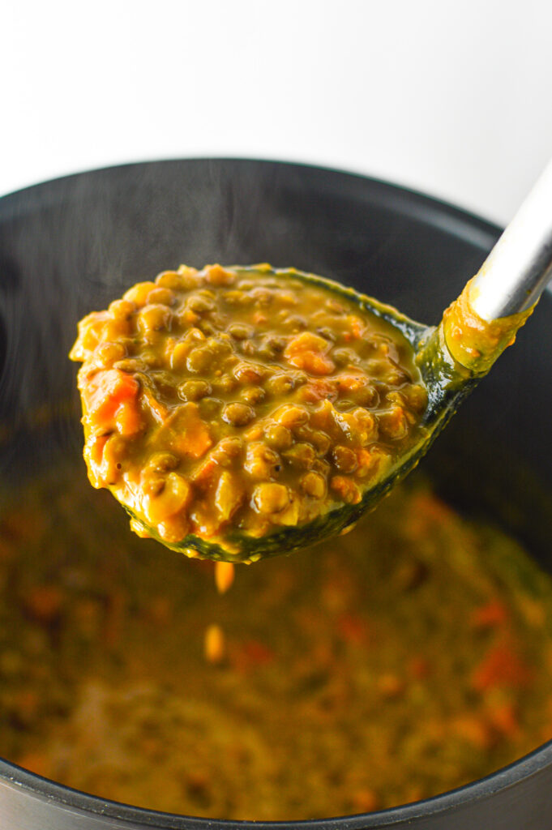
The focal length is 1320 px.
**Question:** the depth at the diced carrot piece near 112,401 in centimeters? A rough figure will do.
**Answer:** 32 centimetres.

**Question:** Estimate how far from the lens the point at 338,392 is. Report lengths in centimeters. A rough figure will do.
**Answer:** 33 centimetres.

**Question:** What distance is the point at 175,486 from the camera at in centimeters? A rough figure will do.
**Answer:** 31 centimetres.

